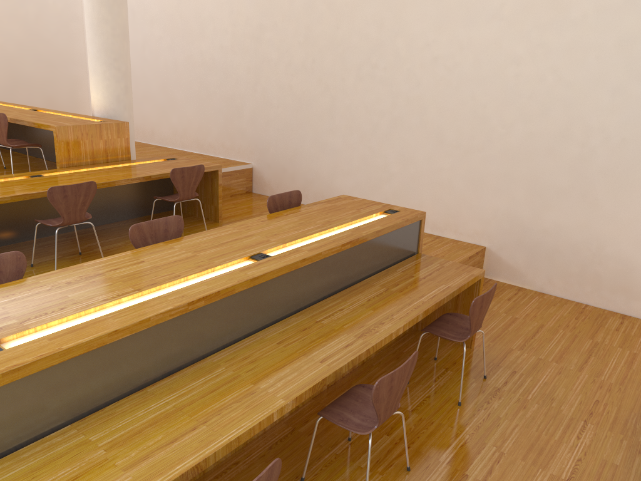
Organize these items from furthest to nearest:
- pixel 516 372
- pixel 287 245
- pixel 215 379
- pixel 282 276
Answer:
pixel 516 372 → pixel 287 245 → pixel 282 276 → pixel 215 379

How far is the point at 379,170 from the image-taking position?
19.6ft

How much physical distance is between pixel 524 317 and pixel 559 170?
1.33 m

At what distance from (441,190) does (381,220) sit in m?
1.94

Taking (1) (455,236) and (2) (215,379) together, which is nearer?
(2) (215,379)

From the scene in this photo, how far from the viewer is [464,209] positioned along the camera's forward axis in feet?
18.0

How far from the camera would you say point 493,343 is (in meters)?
4.16

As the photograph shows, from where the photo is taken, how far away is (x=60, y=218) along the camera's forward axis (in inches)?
172

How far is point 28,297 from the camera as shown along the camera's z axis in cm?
240

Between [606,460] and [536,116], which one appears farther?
[536,116]

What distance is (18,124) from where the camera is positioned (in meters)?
6.91

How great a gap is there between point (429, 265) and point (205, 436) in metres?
2.32

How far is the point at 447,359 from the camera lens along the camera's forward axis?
3898mm

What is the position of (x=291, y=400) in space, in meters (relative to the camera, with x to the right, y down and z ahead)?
(-0.12, 0.66, 2.30)

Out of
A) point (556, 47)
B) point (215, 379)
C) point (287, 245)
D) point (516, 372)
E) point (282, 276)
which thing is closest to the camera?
point (215, 379)

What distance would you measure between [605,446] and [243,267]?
7.26 feet

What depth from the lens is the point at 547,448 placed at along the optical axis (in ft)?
9.92

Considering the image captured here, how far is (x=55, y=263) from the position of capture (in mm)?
4146

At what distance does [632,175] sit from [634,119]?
0.45 m

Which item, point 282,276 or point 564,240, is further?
point 564,240

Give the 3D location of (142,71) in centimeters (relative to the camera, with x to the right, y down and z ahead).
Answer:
(-258, -245, 805)

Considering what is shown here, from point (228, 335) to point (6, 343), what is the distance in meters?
0.97

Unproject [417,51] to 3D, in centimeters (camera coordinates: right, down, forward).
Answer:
(95, -185, 543)
